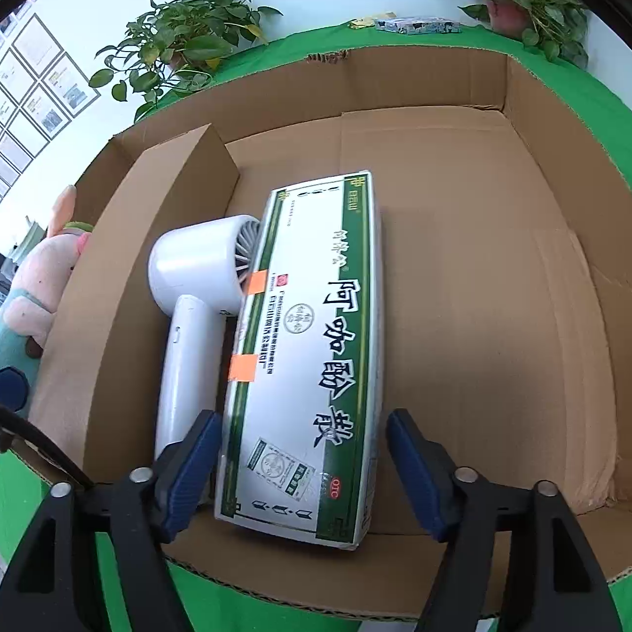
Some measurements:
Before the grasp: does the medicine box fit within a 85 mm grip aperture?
yes

